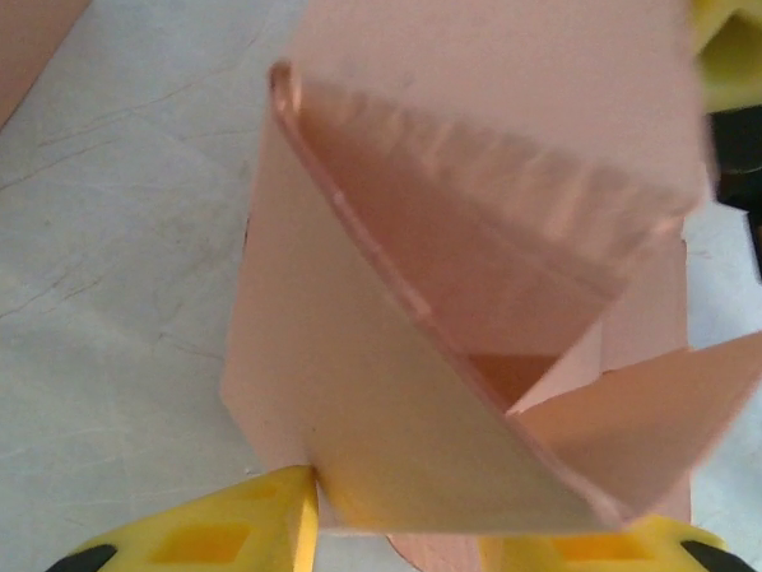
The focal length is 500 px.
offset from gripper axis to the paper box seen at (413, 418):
right: 0.1 inches / up: 1.3 inches
